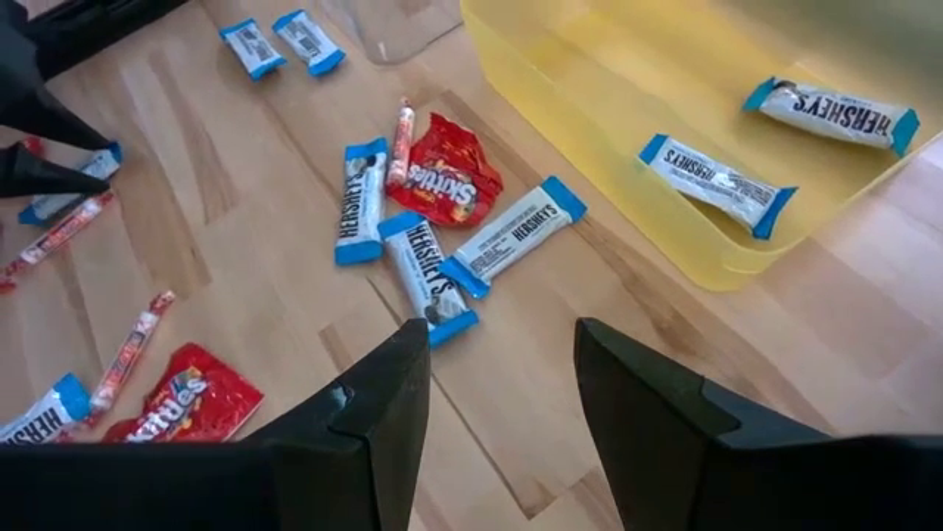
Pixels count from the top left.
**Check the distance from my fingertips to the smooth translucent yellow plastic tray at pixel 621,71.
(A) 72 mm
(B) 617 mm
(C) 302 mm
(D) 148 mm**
(C) 302 mm

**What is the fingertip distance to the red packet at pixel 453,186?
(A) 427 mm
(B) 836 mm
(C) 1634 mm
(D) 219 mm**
(D) 219 mm

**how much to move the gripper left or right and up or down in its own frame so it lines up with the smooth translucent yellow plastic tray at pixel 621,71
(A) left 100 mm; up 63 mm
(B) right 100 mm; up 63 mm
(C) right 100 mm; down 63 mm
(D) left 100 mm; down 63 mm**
(B) right 100 mm; up 63 mm

